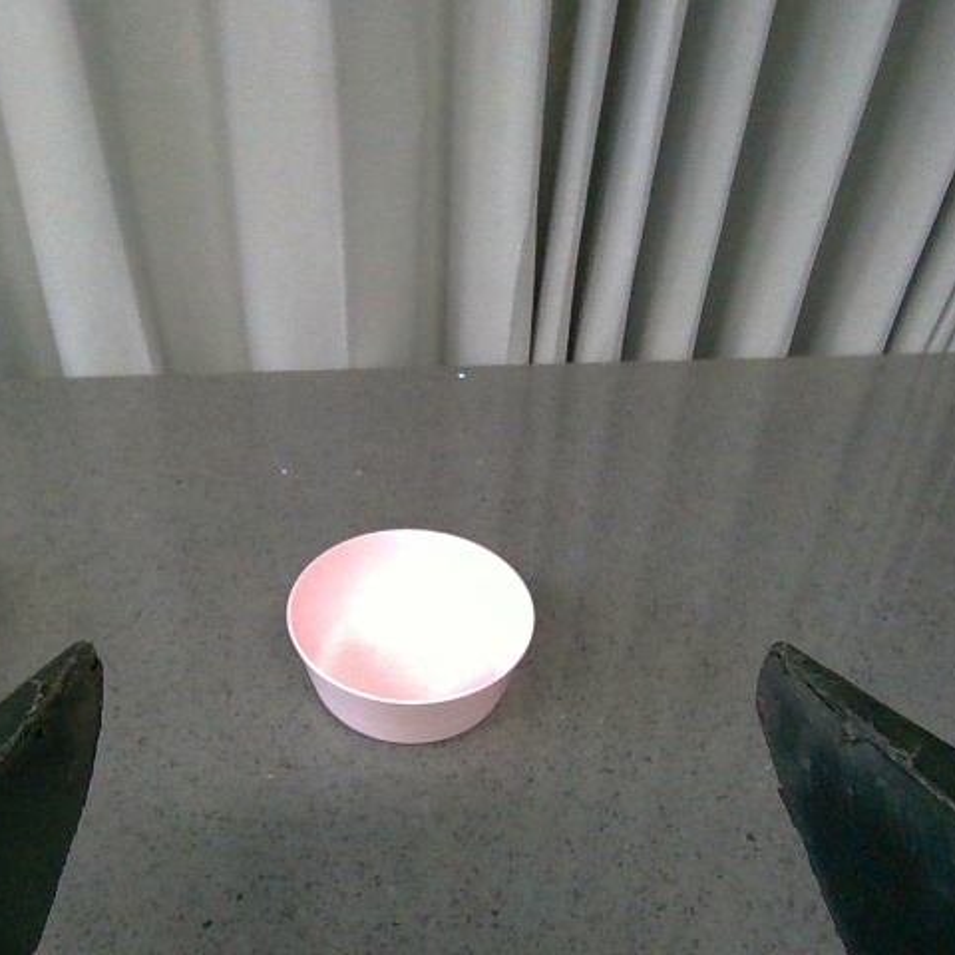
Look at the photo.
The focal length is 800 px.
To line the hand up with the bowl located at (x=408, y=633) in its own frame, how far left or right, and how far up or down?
1.5 centimeters to the right, then 21.4 centimeters down.
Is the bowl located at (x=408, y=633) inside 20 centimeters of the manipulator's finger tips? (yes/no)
No.
